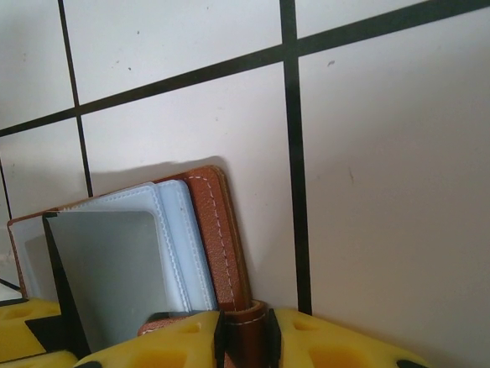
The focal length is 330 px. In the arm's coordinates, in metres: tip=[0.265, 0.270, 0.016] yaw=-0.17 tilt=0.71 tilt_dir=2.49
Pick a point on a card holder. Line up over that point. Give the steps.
Card holder: at (219, 227)
Where the gripper would land: (247, 327)
Error right in the picture: about -0.009 m
Error up in the picture: about 0.028 m
Picture right, in the arm's axes = (cos(yaw), sin(yaw)) = (cos(-0.17), sin(-0.17)) = (0.986, -0.169)
Picture up, in the arm's axes = (-sin(yaw), cos(yaw)) = (0.169, 0.986)
Move = error right * picture right + error up * picture up = -0.009 * (0.986, -0.169) + 0.028 * (0.169, 0.986) = (-0.004, 0.029) m
Goal = tip + move = (0.265, 0.270) + (-0.004, 0.029) = (0.261, 0.299) m
Distance to move = sqrt((-0.004)^2 + 0.029^2) = 0.029 m
Lined up before the move (within 0.02 m)? 0.029 >= 0.02, so no
